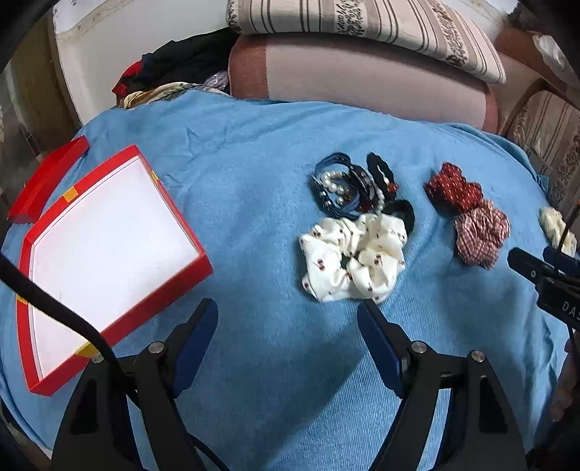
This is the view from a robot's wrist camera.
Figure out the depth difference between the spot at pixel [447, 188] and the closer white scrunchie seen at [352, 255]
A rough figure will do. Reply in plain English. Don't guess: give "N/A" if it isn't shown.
The gap is 0.04 m.
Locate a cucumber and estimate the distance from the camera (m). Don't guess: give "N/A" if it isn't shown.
N/A
